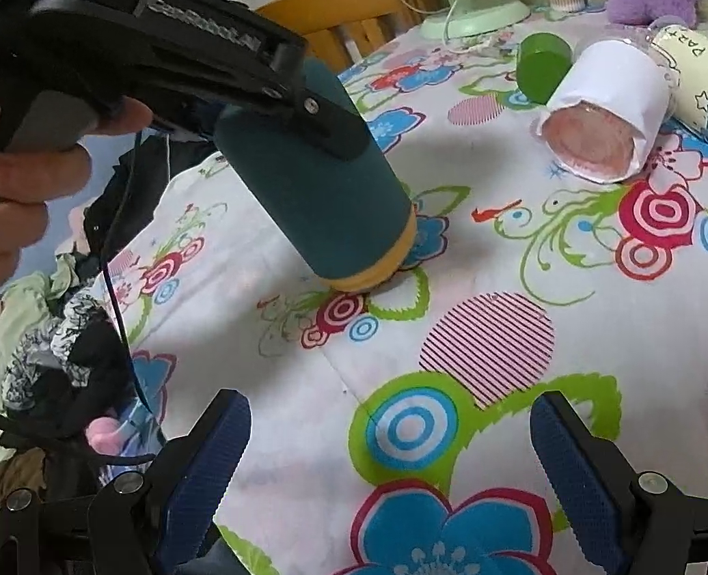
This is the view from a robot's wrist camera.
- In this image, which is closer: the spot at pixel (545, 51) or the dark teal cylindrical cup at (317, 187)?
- the dark teal cylindrical cup at (317, 187)
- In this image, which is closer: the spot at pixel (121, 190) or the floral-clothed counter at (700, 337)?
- the floral-clothed counter at (700, 337)
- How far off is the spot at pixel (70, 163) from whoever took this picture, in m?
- approximately 0.12 m
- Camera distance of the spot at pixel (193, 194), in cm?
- approximately 46 cm
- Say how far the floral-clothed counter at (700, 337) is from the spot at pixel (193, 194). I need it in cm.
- approximately 48 cm
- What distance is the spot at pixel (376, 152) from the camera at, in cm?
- approximately 19 cm
